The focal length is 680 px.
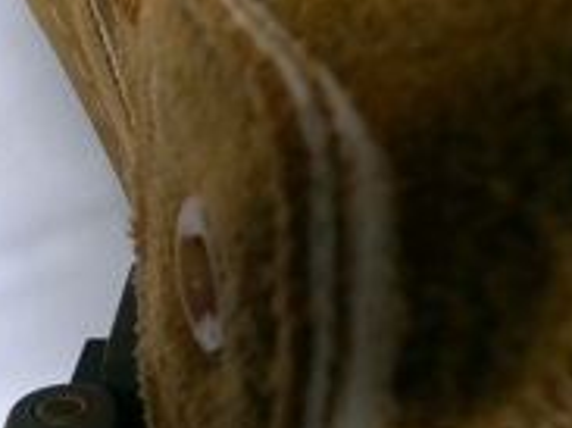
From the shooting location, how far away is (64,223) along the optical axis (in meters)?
0.171

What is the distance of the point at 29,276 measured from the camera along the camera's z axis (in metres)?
0.170

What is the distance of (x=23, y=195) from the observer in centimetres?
16.9

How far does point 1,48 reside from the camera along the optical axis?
167mm
